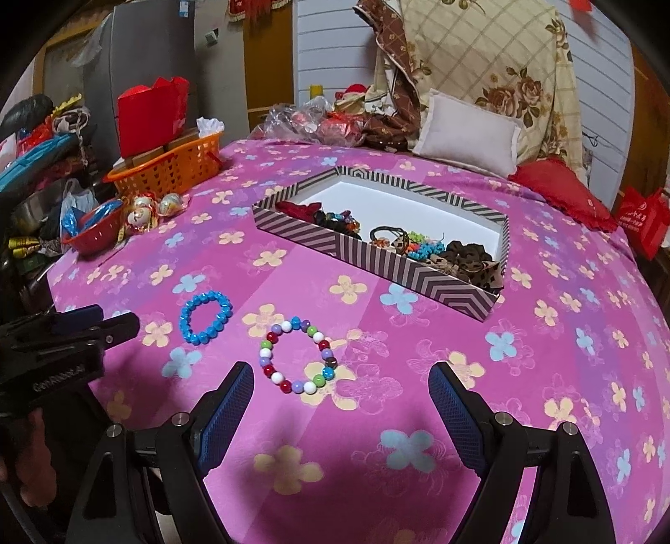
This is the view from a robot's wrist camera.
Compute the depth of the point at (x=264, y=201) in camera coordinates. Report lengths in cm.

About 34.5 cm from the camera.

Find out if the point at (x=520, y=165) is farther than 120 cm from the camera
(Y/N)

N

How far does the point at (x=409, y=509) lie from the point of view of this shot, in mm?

Approximately 119 mm.

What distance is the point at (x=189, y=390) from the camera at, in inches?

Depth: 7.1 in.

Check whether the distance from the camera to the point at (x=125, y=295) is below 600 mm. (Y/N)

Y

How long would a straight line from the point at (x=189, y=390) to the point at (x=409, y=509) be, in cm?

roughly 18.9 cm

